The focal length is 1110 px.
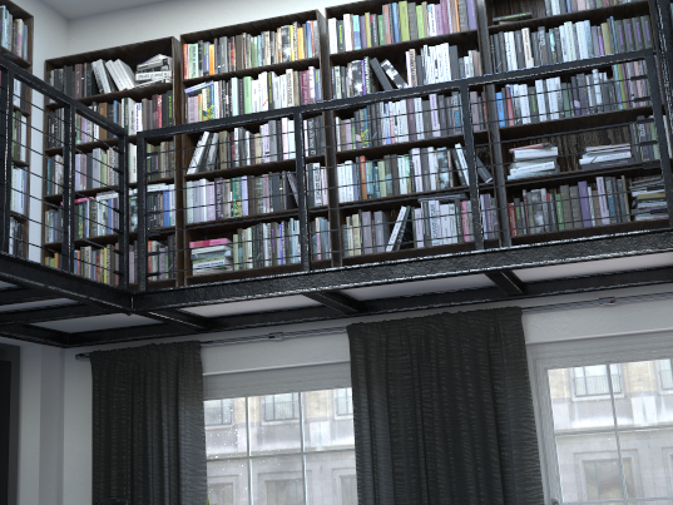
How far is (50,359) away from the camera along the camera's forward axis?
6.47 m

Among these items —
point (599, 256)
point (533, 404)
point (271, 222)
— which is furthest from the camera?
point (271, 222)

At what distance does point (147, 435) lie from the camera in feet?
20.6

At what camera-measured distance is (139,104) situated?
6.47 m

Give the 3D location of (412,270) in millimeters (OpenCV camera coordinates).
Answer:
(350, 78, 5104)

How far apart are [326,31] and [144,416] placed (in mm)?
2371

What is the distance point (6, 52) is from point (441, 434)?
9.89ft

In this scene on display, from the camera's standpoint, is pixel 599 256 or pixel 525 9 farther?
pixel 525 9

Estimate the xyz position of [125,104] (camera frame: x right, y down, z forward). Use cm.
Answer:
(-124, -87, 650)

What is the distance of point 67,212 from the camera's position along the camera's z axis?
16.4 feet

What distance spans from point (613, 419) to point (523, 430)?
1.63ft

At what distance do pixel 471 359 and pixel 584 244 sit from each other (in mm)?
1143

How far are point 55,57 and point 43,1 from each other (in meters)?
0.35

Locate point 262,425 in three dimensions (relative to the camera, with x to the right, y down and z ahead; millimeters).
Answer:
(-413, 959, 6324)

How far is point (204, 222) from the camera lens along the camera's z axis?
6.17 meters

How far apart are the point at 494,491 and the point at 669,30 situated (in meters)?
2.68

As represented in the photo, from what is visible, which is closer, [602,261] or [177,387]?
[602,261]

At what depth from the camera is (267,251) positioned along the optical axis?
6.05 metres

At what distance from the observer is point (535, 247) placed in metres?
4.94

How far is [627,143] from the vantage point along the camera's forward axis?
5.59 m

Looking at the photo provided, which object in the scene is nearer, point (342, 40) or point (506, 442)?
point (506, 442)

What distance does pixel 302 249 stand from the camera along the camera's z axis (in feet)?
17.3

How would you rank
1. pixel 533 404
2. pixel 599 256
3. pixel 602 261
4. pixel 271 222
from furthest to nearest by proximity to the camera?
pixel 271 222
pixel 533 404
pixel 602 261
pixel 599 256
